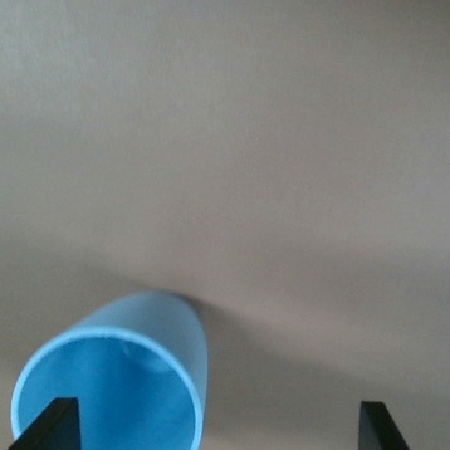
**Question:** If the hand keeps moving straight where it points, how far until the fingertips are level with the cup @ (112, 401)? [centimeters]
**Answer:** 9.8

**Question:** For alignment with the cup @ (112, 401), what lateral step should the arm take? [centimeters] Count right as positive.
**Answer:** -6.7

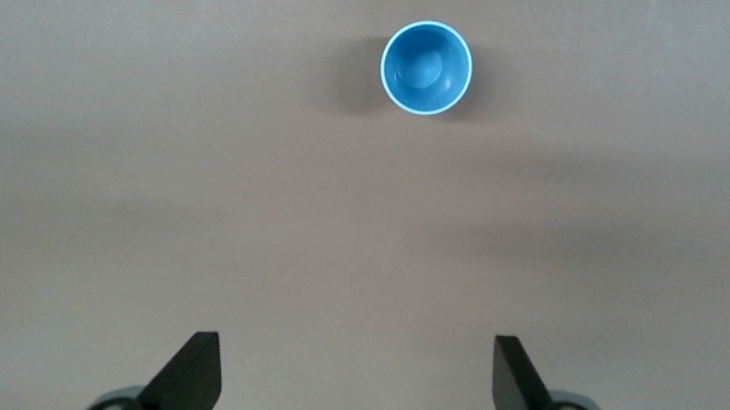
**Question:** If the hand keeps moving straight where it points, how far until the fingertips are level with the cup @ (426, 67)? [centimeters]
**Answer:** 35.6

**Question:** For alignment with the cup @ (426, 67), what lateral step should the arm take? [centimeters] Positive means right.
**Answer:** +5.2

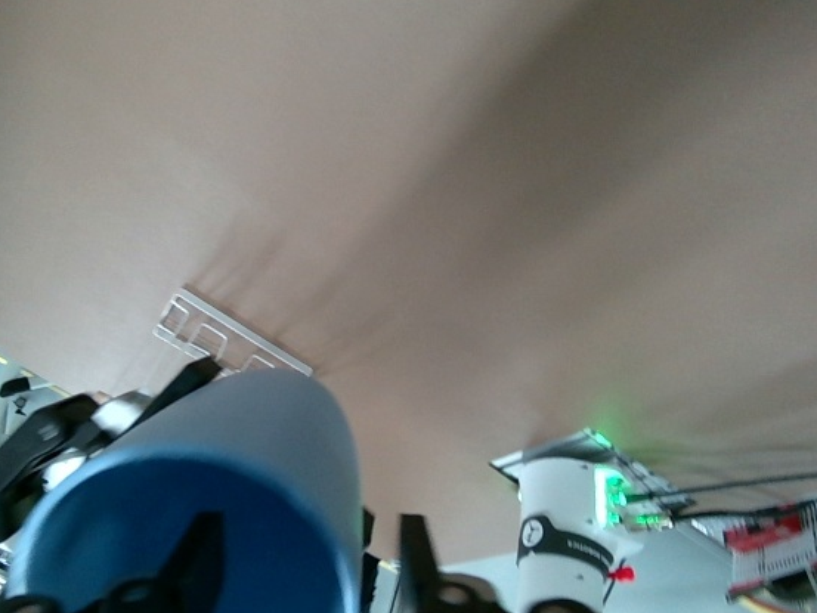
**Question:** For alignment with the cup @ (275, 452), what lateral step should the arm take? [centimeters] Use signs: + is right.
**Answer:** -0.8

